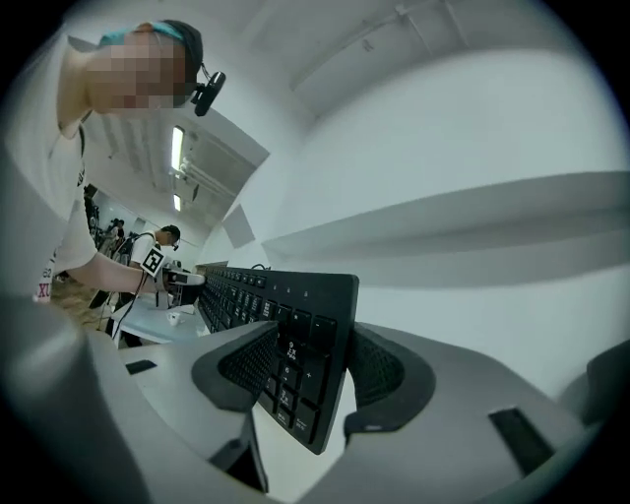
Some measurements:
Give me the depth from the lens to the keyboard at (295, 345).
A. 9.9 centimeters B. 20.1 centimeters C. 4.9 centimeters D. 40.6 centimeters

A. 9.9 centimeters

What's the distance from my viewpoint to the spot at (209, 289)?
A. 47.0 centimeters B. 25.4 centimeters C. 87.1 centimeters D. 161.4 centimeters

B. 25.4 centimeters

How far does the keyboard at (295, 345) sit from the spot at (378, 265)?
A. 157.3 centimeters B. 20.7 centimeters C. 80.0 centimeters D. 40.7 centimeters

D. 40.7 centimeters

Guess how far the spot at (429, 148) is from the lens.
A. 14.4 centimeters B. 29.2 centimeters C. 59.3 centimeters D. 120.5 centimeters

B. 29.2 centimeters

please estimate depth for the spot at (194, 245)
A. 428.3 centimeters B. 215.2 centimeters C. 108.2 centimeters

A. 428.3 centimeters

